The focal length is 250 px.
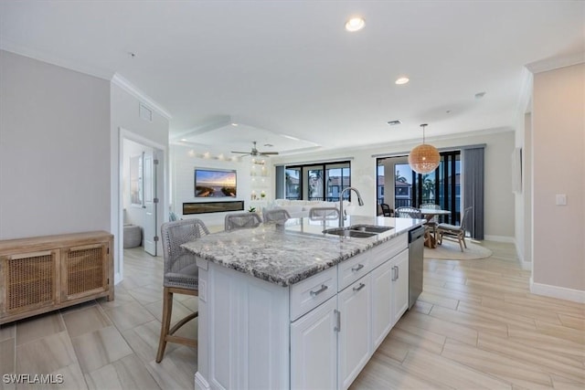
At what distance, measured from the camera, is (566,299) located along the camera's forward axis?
276 cm

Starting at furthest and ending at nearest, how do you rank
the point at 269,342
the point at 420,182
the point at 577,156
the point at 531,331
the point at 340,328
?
the point at 420,182 > the point at 577,156 > the point at 531,331 > the point at 340,328 > the point at 269,342

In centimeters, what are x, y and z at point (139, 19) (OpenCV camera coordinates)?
(-128, -147, 208)

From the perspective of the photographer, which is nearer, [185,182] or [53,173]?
[53,173]

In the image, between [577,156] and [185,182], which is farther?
[185,182]

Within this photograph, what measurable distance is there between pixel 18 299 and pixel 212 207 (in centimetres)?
621

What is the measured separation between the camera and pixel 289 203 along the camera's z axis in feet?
27.7

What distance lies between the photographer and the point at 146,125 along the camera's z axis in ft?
13.1

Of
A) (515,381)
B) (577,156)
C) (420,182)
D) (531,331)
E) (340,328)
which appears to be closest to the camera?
(340,328)

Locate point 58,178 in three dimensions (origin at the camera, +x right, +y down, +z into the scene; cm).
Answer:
(-257, -18, 273)

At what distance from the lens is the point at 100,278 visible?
2723mm

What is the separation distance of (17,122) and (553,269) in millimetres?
5949

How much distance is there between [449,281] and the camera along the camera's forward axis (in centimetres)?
333

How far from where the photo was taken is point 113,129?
3213mm

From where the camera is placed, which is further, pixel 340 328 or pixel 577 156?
pixel 577 156

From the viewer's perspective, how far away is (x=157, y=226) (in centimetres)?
462

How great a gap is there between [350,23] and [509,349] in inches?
115

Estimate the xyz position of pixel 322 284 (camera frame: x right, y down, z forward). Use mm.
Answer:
(147, 442, 1227)

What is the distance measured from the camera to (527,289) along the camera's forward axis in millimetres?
3059

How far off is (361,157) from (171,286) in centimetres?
730

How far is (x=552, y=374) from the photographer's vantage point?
169cm

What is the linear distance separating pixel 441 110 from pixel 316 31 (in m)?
3.33

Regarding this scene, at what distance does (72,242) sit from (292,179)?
8321mm
